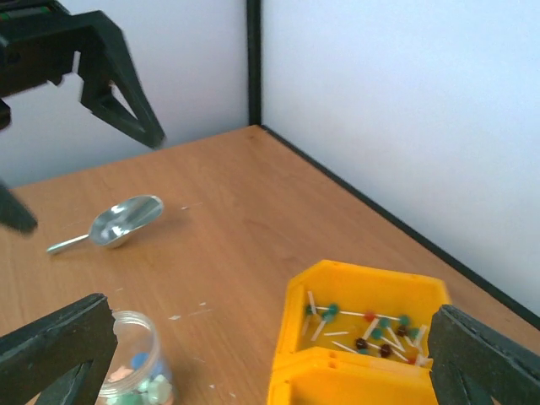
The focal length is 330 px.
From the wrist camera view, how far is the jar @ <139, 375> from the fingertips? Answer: 0.224 metres.
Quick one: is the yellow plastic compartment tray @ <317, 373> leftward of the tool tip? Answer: No.
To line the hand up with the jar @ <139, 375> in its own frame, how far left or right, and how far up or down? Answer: 0.108 metres left, then 0.167 metres down.
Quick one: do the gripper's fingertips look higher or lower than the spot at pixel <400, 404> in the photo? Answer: Higher.
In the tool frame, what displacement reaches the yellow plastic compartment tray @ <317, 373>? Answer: 0.040 metres right, then 0.202 metres down, then 0.134 metres forward.
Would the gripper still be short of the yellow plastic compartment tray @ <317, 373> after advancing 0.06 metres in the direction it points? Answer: Yes.
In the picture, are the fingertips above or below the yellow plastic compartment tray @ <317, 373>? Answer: Above.
